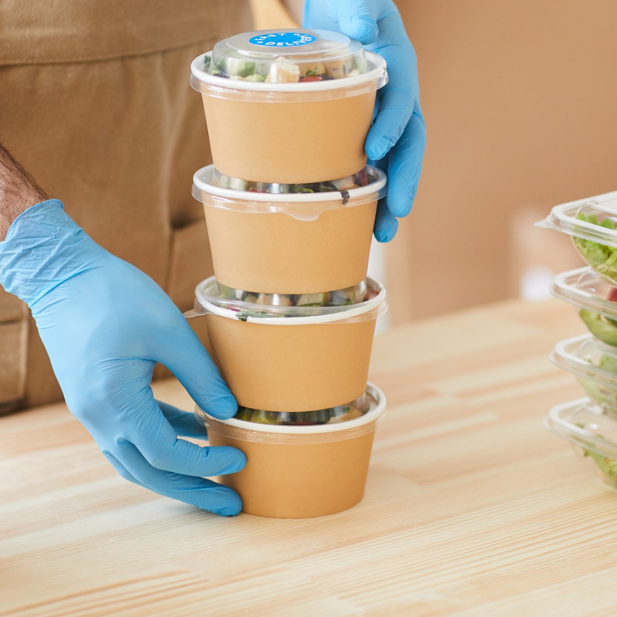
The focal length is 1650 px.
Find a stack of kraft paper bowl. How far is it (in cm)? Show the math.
Pixel: (292, 265)
Edges: (286, 33), (299, 514)
Apparent size = √((299 - 286)² + (514 - 33)²) = 481 px
True size ≈ 28.1 cm
Depth = focal length · true size / apparent size = 1650 · 28.1 / 481 = 96.4 cm
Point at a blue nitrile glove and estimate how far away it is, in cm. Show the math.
Pixel: (119, 357)
Edges: (21, 214), (228, 514)
Apparent size = √((228 - 21)² + (514 - 214)²) = 364 px
True size ≈ 21.6 cm
Depth = focal length · true size / apparent size = 1650 · 21.6 / 364 = 97.9 cm
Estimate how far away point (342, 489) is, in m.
1.005
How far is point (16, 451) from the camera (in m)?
1.104
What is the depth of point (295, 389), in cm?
97.7
